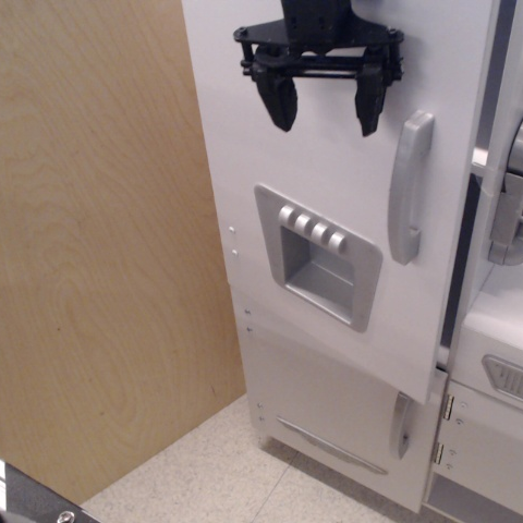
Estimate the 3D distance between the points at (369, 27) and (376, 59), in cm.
1.9
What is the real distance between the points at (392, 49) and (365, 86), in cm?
2.6
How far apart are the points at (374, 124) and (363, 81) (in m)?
0.034
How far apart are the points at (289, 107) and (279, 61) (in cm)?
3.7
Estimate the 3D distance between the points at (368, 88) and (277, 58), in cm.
6.3
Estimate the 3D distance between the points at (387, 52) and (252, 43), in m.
0.081
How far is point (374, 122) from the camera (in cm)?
41.6
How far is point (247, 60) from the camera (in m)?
0.415
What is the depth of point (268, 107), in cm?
42.6
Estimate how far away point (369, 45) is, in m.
0.378
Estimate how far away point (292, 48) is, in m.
0.389
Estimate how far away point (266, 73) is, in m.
0.404
